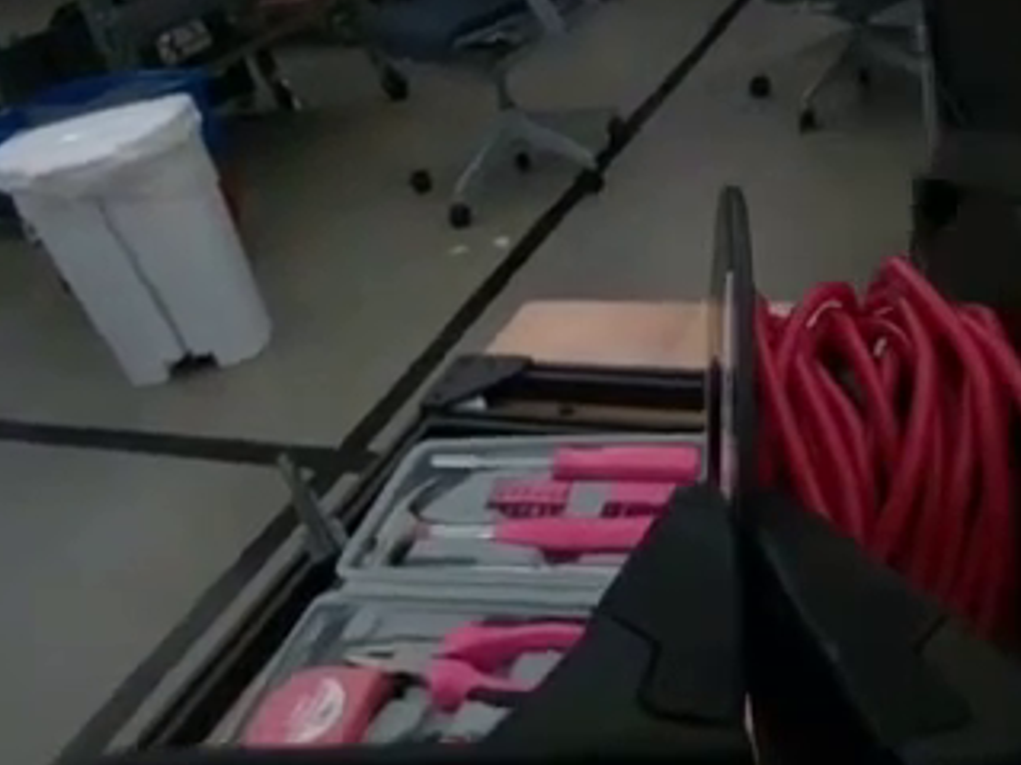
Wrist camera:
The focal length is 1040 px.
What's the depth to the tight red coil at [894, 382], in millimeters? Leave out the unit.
129
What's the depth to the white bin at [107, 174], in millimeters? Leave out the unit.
2235
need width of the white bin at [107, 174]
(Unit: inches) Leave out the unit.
15.5
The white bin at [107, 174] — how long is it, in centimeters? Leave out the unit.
62.4
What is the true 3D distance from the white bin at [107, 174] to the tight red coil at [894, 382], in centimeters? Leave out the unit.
246.6
